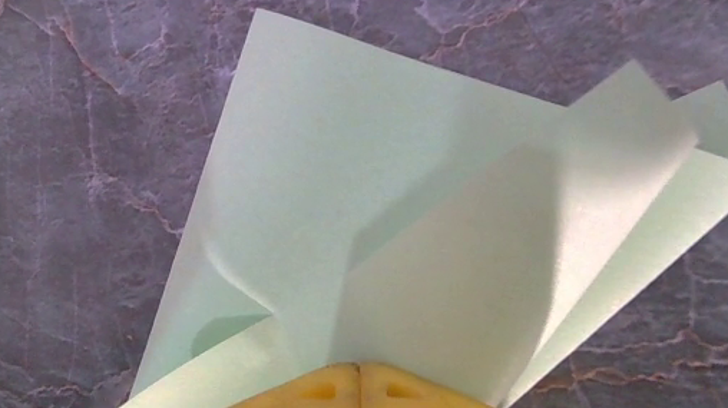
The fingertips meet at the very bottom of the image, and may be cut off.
How much more must the gripper move forward for its fingers to be level with the paper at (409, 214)?
A: 1.0 cm
B: 2.2 cm
=> A
Find the left/right offset of the paper relative to the tips of the gripper.
=> right by 0.7 cm
How much higher or lower than the tool line is the paper, as seen by the wrist camera?
A: down by 2.8 cm
B: up by 2.8 cm
=> B
